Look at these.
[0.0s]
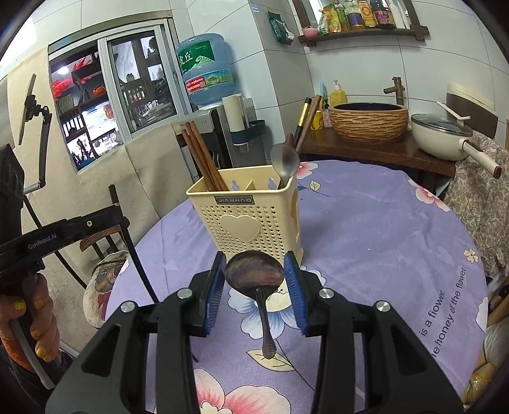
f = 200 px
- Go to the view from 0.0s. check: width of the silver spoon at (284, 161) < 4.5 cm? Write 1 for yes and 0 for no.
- 1
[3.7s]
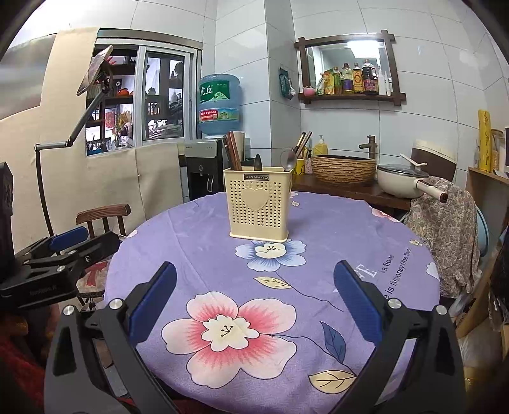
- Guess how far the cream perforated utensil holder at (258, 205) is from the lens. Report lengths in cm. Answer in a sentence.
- As far as I can tell, the cream perforated utensil holder at (258, 205) is 41.4 cm from the camera.
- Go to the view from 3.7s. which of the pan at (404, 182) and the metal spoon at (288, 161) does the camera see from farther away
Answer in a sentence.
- When the pan at (404, 182) and the metal spoon at (288, 161) are compared by camera distance, the farther is the pan.
